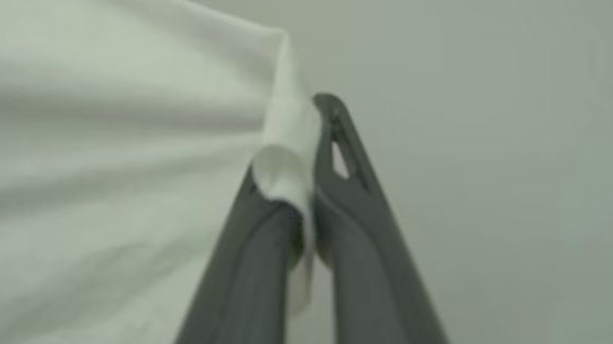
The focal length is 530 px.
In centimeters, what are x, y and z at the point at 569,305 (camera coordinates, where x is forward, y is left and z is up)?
(34.5, -16.4, -8.3)

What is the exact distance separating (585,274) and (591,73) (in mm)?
127

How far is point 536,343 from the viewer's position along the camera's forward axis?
35.4 cm

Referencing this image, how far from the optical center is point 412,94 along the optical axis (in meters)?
0.288

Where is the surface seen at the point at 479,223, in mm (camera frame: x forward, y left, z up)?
(320, -102, -30)

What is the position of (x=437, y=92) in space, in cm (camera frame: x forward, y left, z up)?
(28.9, -7.3, 4.4)

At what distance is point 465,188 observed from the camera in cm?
31.1

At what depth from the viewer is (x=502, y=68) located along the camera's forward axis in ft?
0.938

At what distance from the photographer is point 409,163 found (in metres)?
0.303

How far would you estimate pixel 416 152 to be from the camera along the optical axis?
0.987ft

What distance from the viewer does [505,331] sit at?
349 millimetres

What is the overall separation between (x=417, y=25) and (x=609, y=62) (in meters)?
0.113

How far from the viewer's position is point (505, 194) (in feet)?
1.031

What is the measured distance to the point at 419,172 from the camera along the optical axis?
305 mm
